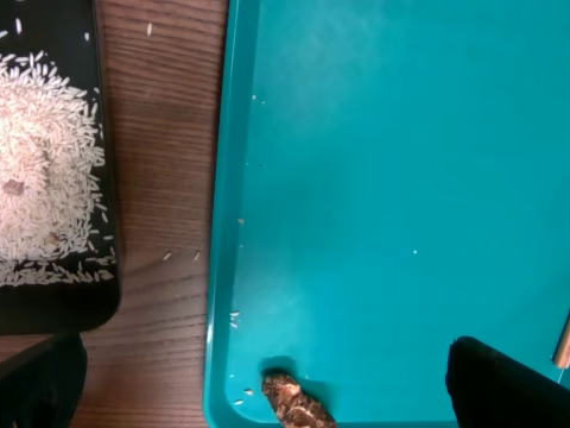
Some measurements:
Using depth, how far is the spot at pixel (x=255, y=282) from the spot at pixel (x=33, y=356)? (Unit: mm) 183 mm
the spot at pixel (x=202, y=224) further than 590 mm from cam no
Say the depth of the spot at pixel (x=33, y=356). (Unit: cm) 7.4 cm
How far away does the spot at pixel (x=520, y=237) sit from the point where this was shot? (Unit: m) 0.275 m
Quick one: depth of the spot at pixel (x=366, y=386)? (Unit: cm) 29.3 cm
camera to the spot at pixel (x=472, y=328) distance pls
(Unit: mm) 292 mm
